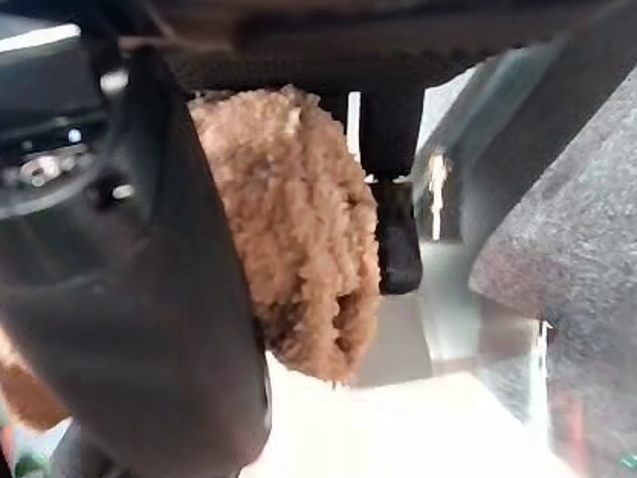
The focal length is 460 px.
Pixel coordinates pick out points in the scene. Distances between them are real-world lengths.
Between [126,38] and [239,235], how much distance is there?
40mm

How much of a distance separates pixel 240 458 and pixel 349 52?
79mm

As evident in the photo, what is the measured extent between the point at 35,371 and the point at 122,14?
0.05 metres

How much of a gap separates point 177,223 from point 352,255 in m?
0.04

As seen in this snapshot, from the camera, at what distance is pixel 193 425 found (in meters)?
0.08

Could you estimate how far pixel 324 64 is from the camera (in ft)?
0.24

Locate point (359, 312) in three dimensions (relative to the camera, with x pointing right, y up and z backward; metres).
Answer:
(0.008, -0.015, -0.096)

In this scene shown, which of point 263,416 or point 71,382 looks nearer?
point 71,382

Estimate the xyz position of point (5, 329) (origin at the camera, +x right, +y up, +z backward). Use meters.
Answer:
(-0.044, -0.013, -0.061)

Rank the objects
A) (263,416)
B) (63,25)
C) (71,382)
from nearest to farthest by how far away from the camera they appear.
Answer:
1. (63,25)
2. (71,382)
3. (263,416)

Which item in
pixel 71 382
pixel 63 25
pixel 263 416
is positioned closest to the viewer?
pixel 63 25

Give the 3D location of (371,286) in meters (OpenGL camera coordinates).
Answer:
(0.011, -0.010, -0.097)

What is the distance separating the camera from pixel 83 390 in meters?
0.07

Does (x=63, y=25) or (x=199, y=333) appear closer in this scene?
(x=63, y=25)

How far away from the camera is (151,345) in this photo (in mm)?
67

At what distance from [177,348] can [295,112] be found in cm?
4.7

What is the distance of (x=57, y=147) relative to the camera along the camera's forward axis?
5.1cm

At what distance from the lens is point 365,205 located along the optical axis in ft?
0.32

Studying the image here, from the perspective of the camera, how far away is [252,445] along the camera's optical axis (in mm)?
94

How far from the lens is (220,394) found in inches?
3.15

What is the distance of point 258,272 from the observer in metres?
0.09

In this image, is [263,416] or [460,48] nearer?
[460,48]
